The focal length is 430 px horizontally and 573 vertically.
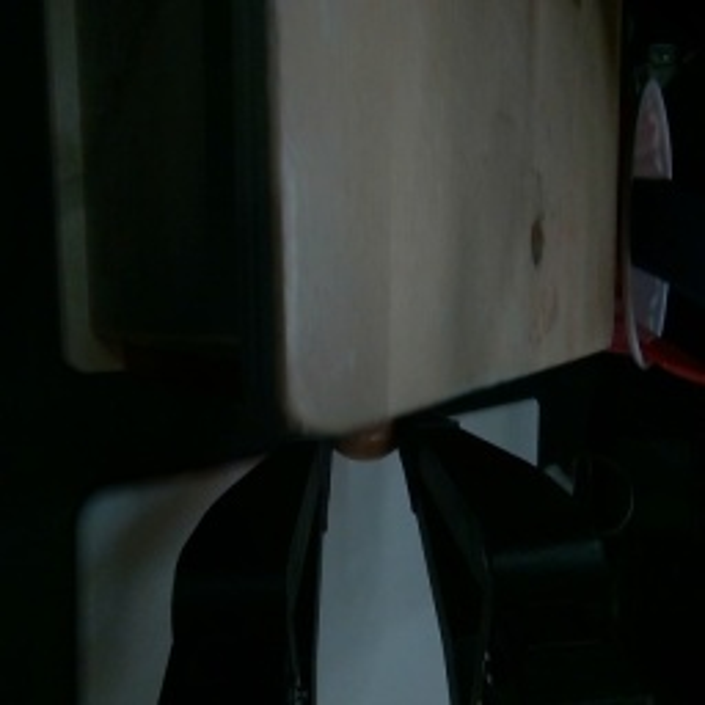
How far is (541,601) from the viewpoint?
7.1cm

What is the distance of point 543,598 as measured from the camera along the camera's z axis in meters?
0.07

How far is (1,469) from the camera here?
11.2 centimetres
